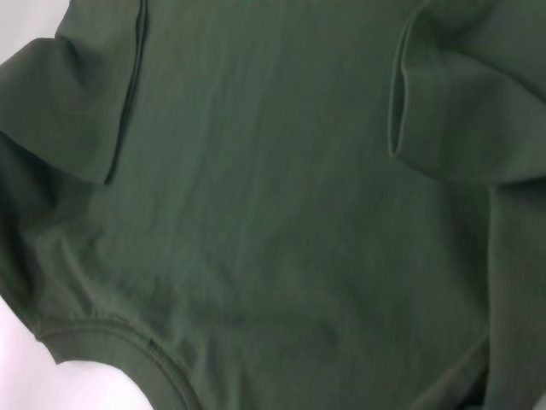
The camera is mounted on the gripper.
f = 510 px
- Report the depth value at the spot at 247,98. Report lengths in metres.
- Looks like 0.317 metres.
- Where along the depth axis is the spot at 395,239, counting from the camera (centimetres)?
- 23.6 centimetres.
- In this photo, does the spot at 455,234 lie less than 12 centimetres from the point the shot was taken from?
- nope
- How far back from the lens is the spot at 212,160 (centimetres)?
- The depth is 32.4 centimetres.
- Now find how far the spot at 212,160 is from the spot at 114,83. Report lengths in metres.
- Around 0.138 metres.
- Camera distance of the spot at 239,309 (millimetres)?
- Around 281 millimetres.
